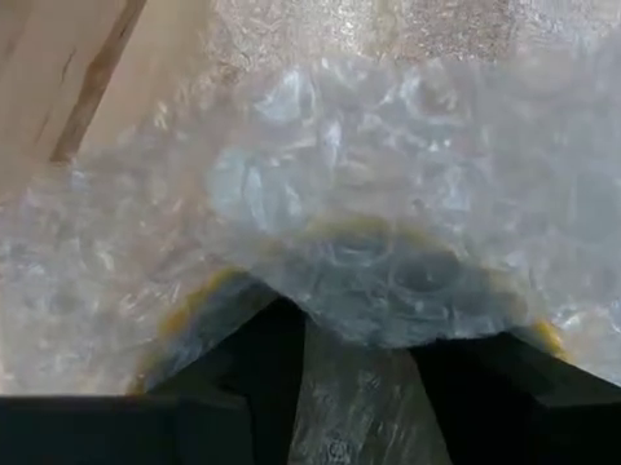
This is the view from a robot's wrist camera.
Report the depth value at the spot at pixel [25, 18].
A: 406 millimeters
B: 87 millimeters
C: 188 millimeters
C
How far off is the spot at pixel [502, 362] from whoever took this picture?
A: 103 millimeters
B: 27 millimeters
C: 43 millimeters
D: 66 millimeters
D
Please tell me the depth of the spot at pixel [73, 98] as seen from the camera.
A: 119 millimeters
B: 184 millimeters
B
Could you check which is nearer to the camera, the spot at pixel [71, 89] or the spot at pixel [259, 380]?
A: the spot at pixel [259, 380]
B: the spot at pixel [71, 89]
A
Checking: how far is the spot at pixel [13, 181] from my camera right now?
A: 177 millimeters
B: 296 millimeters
A
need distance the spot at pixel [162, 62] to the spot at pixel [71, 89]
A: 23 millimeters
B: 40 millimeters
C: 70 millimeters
B
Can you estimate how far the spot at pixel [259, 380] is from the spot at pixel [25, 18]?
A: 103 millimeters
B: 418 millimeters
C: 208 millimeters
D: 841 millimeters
C
